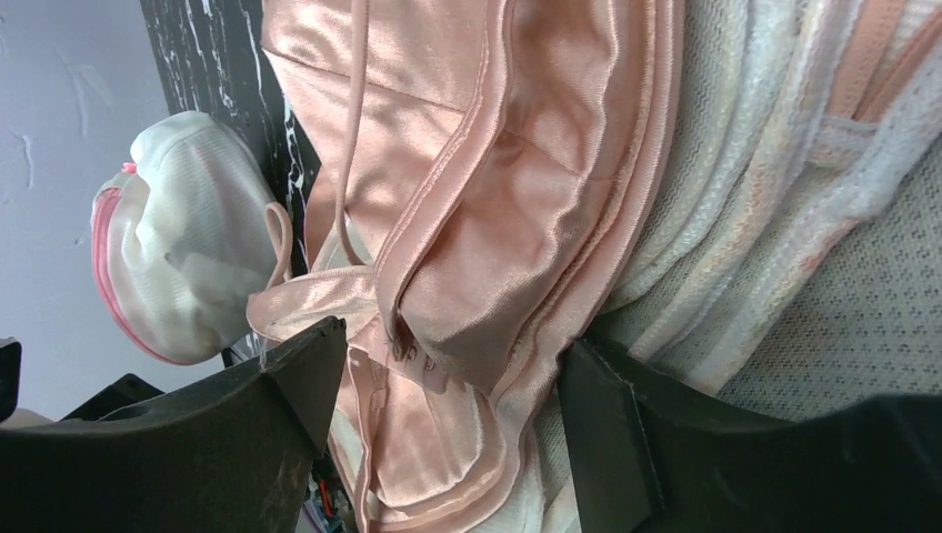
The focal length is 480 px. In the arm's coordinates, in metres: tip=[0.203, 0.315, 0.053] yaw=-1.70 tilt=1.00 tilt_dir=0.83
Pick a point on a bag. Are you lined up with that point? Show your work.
Bag: at (181, 267)
Where the gripper would land if lowered straight down: (446, 328)
Offset right in the image ≈ -0.213 m
Offset up in the image ≈ -0.032 m, after correcting for the viewing angle (in raw pixels, the point is above the landing spot)
Image right, in the arm's axes = (cos(yaw), sin(yaw)) = (cos(-1.70), sin(-1.70)) = (-0.129, -0.992)
Image up, in the arm's axes = (-sin(yaw), cos(yaw)) = (0.992, -0.129)
Move = offset right · image right + offset up · image up = -0.213 · (-0.129, -0.992) + (-0.032) · (0.992, -0.129) = (-0.004, 0.215) m
New position = tip + move = (0.203, 0.315) + (-0.004, 0.215) = (0.199, 0.530) m
Length of the move = √((-0.004)² + 0.215²) = 0.215 m
Lined up (within 0.02 m)? 0.215 ≥ 0.02, so no
